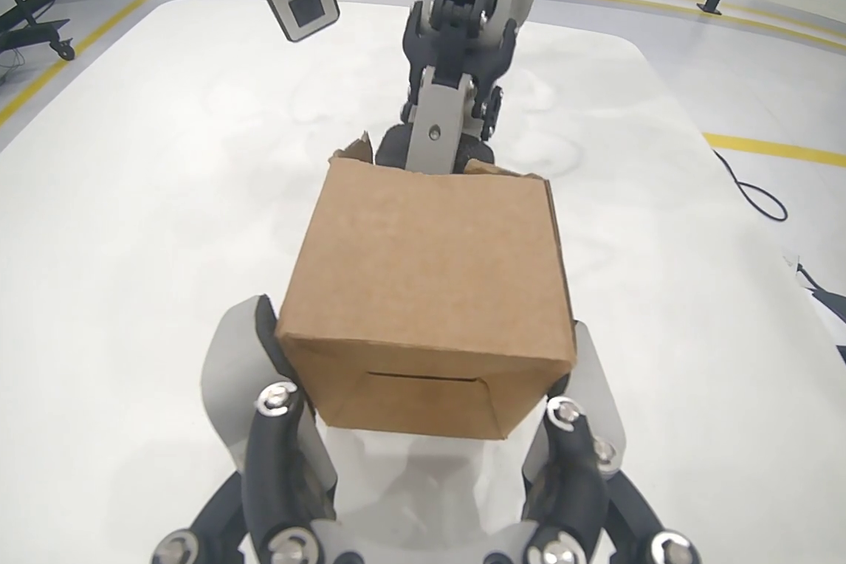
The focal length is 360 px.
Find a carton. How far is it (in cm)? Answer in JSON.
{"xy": [427, 282], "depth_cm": 9.9}
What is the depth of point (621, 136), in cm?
30.4
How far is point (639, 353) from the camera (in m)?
0.19
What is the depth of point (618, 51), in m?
0.41
